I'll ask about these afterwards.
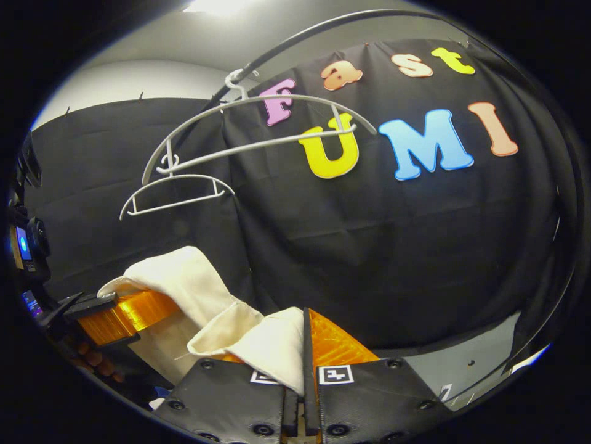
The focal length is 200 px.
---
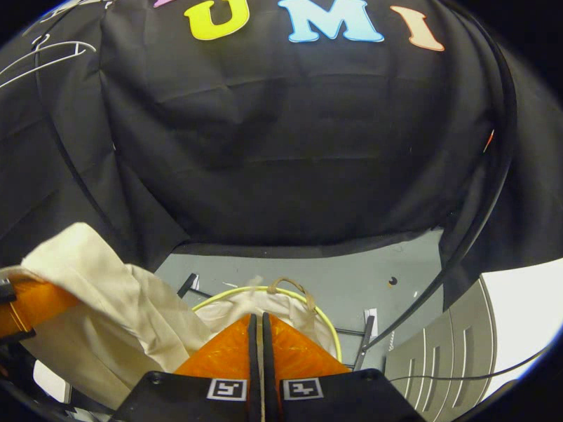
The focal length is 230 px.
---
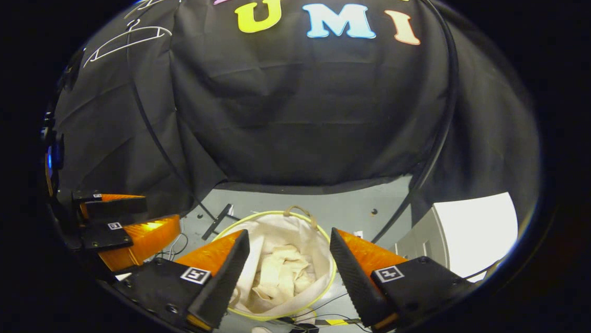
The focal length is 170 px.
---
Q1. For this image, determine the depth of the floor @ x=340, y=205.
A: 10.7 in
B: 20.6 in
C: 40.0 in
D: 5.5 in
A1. C

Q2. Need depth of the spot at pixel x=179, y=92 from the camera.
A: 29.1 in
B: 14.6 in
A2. A

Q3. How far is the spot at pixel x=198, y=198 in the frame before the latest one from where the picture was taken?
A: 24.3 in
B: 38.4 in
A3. B

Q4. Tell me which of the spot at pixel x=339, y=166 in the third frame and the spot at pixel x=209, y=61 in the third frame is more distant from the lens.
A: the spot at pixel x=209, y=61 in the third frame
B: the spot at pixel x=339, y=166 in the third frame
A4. B

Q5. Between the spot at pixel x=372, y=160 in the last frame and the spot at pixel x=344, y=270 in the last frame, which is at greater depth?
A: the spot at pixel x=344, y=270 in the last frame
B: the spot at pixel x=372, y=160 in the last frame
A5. B

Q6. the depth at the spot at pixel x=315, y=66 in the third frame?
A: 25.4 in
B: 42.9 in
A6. A

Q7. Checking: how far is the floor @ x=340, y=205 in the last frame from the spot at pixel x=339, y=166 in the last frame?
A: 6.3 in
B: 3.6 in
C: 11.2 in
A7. C

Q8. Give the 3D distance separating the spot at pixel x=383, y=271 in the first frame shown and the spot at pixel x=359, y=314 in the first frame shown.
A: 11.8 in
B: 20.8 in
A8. A

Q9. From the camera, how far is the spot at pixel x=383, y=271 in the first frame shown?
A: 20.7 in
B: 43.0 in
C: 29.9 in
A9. C

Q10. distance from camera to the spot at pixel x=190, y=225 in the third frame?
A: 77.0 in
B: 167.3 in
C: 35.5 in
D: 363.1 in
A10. C

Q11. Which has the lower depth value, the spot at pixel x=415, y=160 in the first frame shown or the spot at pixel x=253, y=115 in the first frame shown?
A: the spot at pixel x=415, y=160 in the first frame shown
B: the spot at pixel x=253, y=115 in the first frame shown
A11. A

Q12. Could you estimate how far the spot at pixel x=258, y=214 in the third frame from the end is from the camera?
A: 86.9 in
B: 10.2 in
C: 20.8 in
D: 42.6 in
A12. D

